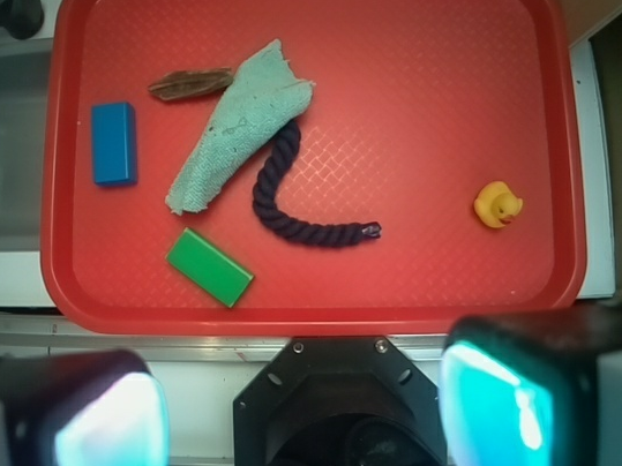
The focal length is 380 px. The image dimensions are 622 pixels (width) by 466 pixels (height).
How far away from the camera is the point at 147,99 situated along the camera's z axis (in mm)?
301

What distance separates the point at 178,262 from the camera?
0.282m

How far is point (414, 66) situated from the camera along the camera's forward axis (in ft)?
1.025

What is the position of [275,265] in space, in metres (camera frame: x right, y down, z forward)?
(-0.028, 0.025, 0.294)

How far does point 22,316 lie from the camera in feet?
0.967

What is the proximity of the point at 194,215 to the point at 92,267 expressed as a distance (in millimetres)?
90

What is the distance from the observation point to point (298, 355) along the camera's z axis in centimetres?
26.8

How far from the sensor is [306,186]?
0.984 feet

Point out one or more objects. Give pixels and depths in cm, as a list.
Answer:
- yellow duck (496, 203): 29.3 cm
- red tray (419, 25): 31.5 cm

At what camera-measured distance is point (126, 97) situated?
0.301 metres

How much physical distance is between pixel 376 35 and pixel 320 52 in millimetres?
50

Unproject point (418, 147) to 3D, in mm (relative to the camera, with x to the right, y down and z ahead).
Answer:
(86, -69, 306)

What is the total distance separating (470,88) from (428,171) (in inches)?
3.20

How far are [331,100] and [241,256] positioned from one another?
144 mm

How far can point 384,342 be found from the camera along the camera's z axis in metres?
0.273
